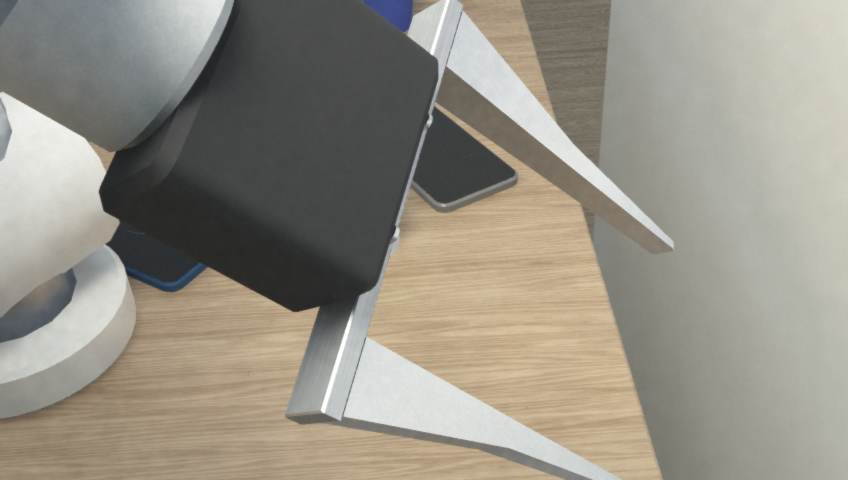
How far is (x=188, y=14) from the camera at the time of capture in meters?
0.20

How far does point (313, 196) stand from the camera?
8.80 inches

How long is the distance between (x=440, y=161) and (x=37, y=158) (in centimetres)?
30.5

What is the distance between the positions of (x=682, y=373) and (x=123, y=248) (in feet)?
1.78

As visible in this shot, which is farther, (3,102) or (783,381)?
(783,381)

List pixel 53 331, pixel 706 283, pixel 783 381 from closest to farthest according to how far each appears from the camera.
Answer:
pixel 53 331
pixel 783 381
pixel 706 283

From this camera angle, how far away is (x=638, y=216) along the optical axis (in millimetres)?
324

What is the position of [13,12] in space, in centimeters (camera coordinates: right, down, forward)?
(-7.9, -4.4, 18.9)

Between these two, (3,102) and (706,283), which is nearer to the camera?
(3,102)

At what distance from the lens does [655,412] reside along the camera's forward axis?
3.508 feet

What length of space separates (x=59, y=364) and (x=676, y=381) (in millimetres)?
617

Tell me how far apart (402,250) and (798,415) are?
0.947ft

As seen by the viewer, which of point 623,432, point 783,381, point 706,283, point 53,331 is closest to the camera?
point 623,432

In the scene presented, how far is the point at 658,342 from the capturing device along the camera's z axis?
3.394 ft

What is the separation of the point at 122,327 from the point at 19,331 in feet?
0.20

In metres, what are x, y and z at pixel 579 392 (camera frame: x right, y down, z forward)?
(0.090, 0.088, 0.569)

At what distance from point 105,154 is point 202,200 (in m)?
0.62

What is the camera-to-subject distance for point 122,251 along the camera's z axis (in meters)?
0.68

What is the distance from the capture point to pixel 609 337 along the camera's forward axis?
1.979ft

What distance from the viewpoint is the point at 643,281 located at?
42.67 inches

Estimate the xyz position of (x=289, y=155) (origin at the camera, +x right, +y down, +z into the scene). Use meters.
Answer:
(-0.030, -0.019, 0.222)

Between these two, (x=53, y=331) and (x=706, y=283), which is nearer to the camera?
(x=53, y=331)

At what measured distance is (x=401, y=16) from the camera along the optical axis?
0.92 meters
